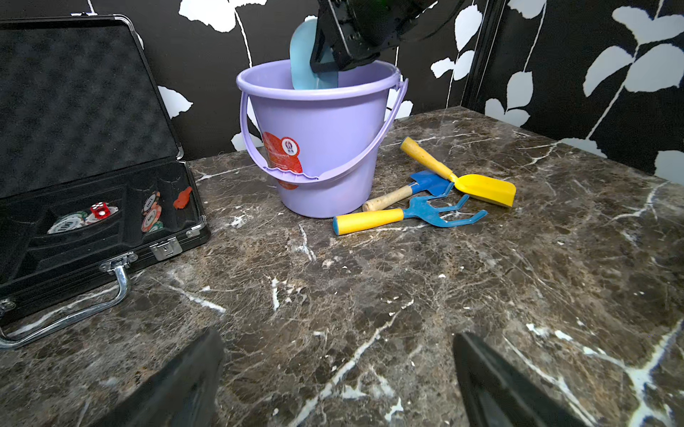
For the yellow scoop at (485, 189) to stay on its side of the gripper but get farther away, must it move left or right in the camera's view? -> right
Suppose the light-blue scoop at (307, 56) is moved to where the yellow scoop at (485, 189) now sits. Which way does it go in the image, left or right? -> right
